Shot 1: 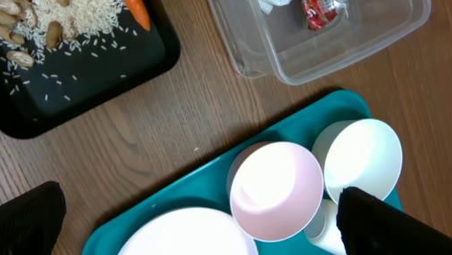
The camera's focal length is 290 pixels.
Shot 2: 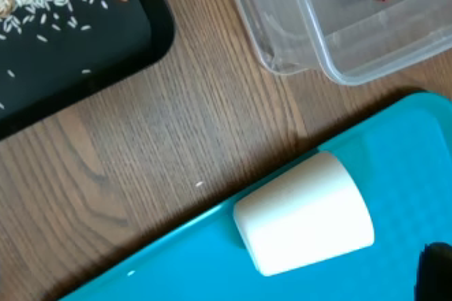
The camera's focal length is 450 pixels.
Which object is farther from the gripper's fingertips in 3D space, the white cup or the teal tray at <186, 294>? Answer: The teal tray.
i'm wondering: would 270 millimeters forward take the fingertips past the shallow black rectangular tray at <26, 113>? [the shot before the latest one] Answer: Yes.
